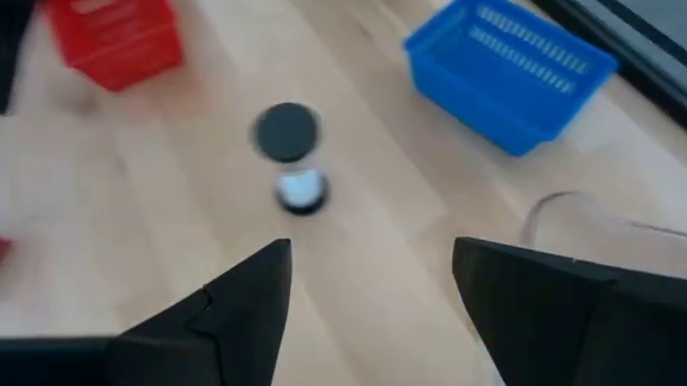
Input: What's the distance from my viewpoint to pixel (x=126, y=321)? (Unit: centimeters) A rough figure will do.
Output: 31cm.
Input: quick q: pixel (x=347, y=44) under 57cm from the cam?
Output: Yes.
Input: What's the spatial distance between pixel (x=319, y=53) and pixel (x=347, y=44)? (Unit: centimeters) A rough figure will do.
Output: 3cm.
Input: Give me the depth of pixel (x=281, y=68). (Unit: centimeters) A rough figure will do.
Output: 41cm.
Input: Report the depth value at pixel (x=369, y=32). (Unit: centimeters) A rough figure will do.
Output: 43cm.
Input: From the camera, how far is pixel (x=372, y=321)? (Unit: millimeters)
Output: 304mm.
